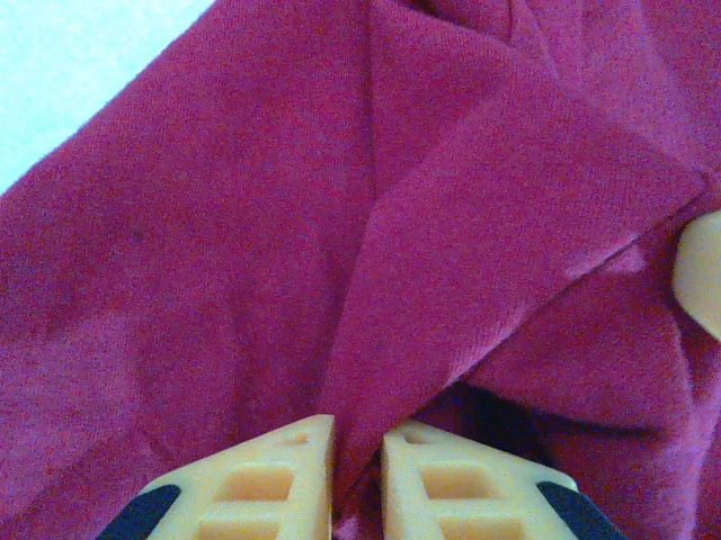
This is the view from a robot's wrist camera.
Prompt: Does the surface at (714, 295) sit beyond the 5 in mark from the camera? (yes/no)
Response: No.

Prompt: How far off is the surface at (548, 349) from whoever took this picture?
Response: 3.1 in.

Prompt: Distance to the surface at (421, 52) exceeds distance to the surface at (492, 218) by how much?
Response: 0.8 in.

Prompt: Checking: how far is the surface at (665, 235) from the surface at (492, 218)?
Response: 1.2 in.

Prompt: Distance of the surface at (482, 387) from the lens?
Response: 3.2 in.

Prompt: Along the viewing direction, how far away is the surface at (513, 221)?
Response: 3.2 in.

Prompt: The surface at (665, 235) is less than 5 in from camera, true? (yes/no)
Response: Yes.

